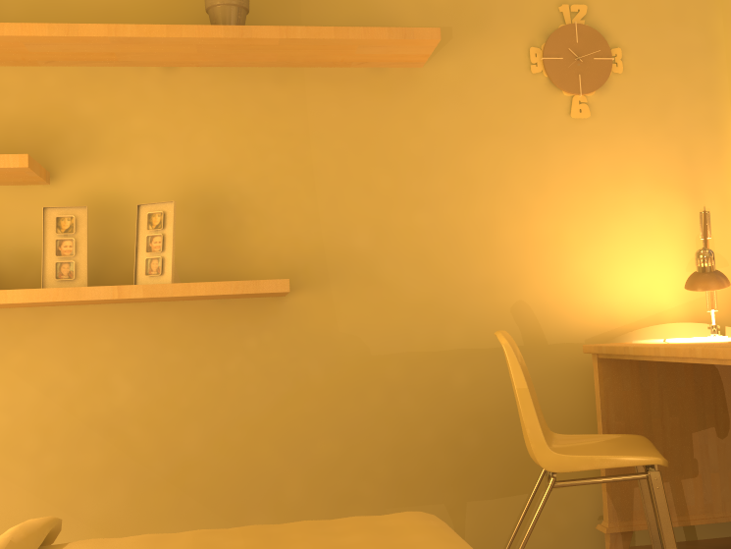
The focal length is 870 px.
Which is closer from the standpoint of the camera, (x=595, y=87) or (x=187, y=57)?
(x=187, y=57)

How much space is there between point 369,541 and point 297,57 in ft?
5.99

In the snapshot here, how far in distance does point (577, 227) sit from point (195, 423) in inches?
59.2

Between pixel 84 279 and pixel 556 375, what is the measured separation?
1630 mm

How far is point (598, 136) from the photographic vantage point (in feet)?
10.4

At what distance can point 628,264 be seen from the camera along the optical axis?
3159 mm

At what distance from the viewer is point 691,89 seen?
324 centimetres

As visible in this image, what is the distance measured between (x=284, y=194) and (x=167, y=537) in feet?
4.93

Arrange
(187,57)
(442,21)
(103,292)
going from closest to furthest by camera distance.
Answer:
(103,292)
(187,57)
(442,21)

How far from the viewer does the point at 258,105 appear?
9.87 ft

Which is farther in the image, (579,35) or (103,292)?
(579,35)

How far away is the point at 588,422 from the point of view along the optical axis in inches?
122

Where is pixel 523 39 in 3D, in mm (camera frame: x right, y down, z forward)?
(582, -864, 3163)

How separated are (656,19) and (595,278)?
3.37 ft

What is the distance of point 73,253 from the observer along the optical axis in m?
2.73

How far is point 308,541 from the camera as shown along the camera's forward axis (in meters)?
1.61

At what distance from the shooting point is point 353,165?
3040mm

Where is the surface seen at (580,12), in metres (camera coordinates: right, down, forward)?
(0.80, -0.98, 3.20)

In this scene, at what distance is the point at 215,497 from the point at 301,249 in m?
0.86

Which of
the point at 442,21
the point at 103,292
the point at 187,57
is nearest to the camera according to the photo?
the point at 103,292

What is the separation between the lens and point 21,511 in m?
2.81

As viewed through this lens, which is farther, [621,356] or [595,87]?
[595,87]

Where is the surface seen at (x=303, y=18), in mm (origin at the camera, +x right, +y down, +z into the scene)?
(-218, -904, 3052)
